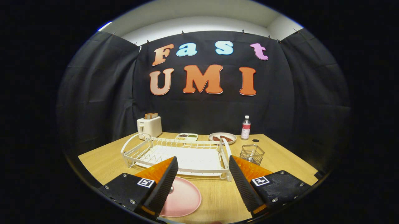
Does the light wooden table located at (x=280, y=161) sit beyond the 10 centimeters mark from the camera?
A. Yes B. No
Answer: A.
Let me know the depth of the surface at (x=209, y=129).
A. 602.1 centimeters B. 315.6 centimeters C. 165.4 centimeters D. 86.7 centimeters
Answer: D.
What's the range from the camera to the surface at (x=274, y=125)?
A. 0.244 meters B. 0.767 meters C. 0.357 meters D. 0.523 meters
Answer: B.
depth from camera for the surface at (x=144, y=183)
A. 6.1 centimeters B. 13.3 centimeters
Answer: A.
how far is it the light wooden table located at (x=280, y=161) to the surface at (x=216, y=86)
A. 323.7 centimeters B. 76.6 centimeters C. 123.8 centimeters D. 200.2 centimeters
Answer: B.
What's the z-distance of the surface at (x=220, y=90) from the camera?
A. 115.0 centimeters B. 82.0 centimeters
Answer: B.
